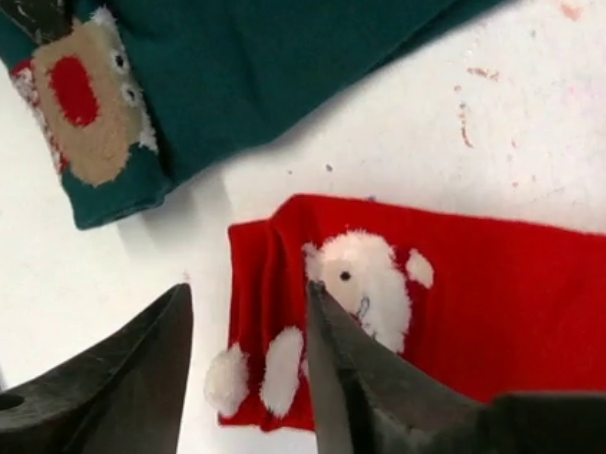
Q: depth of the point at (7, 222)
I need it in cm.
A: About 22.2 cm
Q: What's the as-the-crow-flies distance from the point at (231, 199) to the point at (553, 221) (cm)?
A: About 10.5 cm
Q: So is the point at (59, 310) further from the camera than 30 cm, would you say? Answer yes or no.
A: No
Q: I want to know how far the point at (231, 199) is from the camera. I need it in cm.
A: About 19.9 cm
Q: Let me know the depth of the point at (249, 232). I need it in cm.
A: About 18.7 cm
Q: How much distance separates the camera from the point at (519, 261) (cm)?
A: About 17.6 cm
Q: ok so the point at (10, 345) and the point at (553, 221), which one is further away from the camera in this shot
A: The point at (10, 345)
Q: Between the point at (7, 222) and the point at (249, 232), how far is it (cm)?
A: About 10.9 cm
